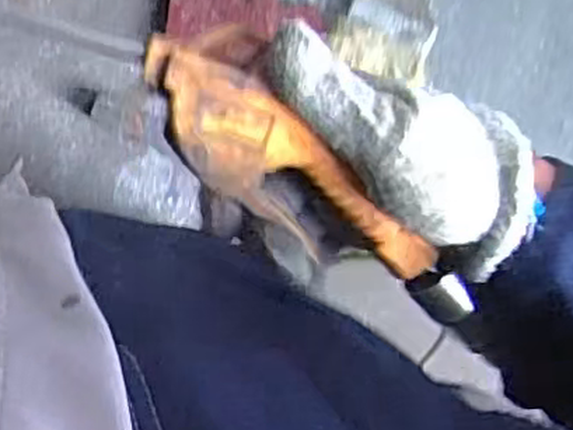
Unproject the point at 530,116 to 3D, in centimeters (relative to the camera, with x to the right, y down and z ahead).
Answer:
(25.2, -10.2, 94.3)

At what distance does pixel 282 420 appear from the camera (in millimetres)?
207

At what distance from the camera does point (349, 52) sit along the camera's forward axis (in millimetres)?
874

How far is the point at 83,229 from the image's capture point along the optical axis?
0.304 meters

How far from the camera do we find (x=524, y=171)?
1.035ft

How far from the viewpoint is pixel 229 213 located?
33.5cm

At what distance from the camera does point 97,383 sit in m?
0.188

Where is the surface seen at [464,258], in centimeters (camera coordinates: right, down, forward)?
(6.7, 1.8, 33.4)

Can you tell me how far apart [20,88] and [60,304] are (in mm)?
655

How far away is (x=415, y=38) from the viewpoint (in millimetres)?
881

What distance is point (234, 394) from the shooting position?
0.700 feet

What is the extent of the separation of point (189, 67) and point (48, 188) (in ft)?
1.892

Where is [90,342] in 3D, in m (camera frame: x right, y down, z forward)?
(-0.051, 0.033, 0.204)

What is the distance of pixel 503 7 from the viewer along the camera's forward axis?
925 millimetres
